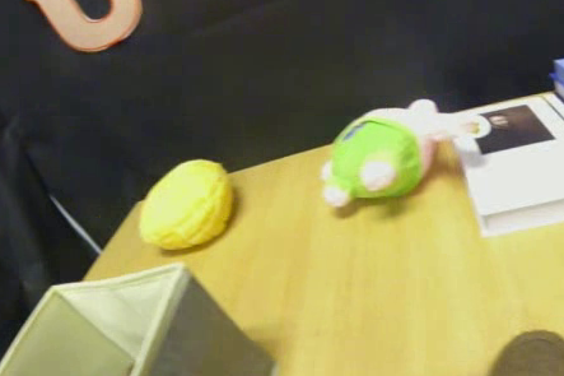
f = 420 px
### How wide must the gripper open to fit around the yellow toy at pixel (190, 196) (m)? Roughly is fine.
0.14 m

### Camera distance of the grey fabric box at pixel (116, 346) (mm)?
417 mm

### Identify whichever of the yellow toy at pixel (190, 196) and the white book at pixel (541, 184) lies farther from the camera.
the yellow toy

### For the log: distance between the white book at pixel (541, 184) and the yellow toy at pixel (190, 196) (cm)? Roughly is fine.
48 cm

